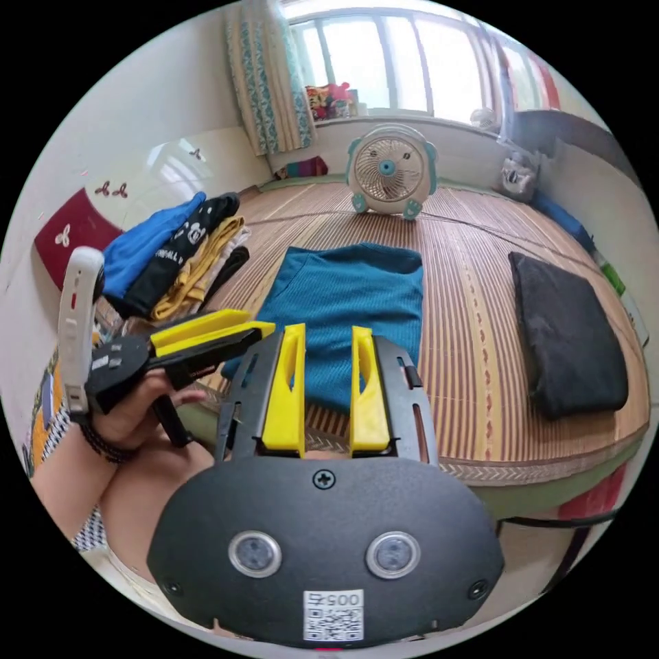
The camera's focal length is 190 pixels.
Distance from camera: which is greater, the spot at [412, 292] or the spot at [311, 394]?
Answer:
The spot at [412, 292]
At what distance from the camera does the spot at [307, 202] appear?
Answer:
82.7 cm
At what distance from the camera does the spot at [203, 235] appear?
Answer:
34.0 cm
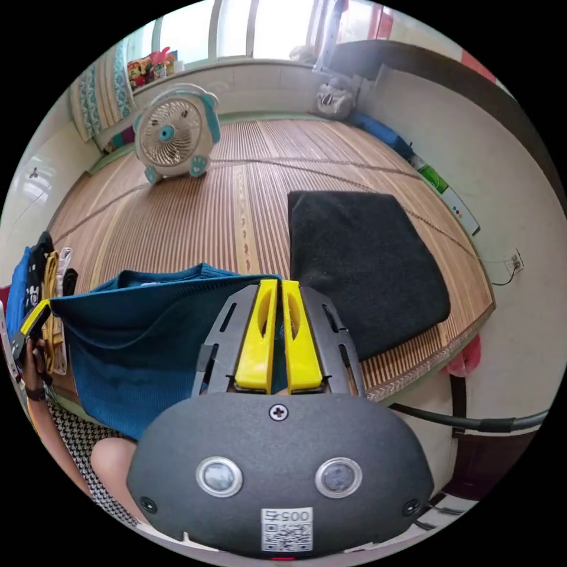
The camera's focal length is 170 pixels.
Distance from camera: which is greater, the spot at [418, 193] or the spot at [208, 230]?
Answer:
The spot at [418, 193]
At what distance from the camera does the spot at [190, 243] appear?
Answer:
32.6 cm
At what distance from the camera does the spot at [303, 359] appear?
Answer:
6.9 cm
